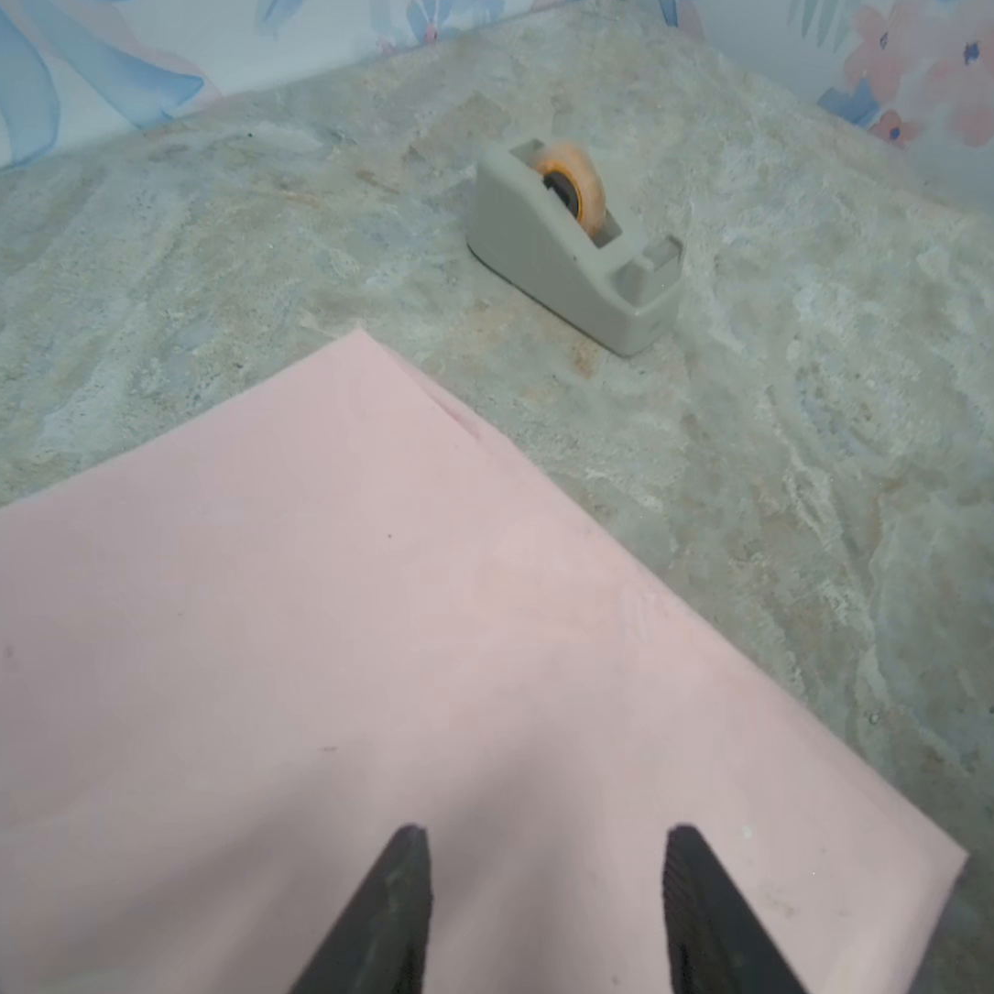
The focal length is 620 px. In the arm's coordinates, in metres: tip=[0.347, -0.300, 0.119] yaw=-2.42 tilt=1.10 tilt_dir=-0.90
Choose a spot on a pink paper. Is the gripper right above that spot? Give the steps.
Pink paper: at (353, 651)
Going straight down, the gripper lands at: (505, 921)
Error right in the image ~ -0.047 m
Error up in the image ~ 0.055 m
Image right, in the arm's axes = (cos(yaw), sin(yaw)) = (cos(-2.42), sin(-2.42)) = (-0.751, -0.661)
Image up, in the arm's axes = (-sin(yaw), cos(yaw)) = (0.661, -0.751)
Move = error right * image right + error up * image up = -0.047 * (-0.751, -0.661) + 0.055 * (0.661, -0.751) = (0.072, -0.010) m
Goal = tip + move = (0.347, -0.300) + (0.072, -0.010) = (0.419, -0.310) m
Distance to move = sqrt(0.072**2 + (-0.010)**2) = 0.073 m
Lined up (within 0.02 m)? 0.073 >= 0.02, so no
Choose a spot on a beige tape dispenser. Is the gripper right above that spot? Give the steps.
Beige tape dispenser: at (573, 244)
Going straight down, the gripper lands at: (505, 921)
Error right in the image ~ 0.020 m
Error up in the image ~ 0.261 m
Image right, in the arm's axes = (cos(yaw), sin(yaw)) = (cos(-2.42), sin(-2.42)) = (-0.751, -0.661)
Image up, in the arm's axes = (-sin(yaw), cos(yaw)) = (0.661, -0.751)
Move = error right * image right + error up * image up = 0.020 * (-0.751, -0.661) + 0.261 * (0.661, -0.751) = (0.158, -0.209) m
Goal = tip + move = (0.347, -0.300) + (0.158, -0.209) = (0.505, -0.509) m
Distance to move = sqrt(0.158**2 + (-0.209)**2) = 0.262 m
Lined up (within 0.02 m)? 0.262 >= 0.02, so no
